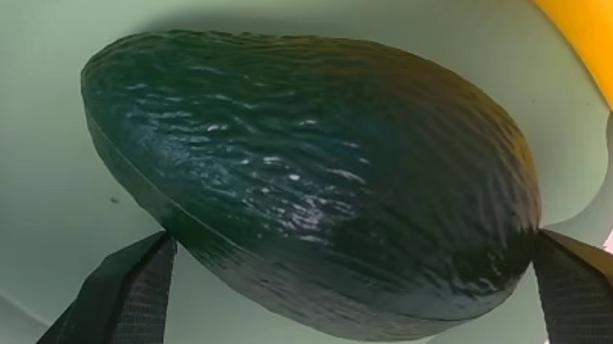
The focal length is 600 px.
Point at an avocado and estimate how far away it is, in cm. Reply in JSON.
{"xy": [340, 178], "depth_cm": 10.3}
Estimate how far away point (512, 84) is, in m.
0.161
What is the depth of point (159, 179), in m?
0.111
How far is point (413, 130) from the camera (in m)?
0.108
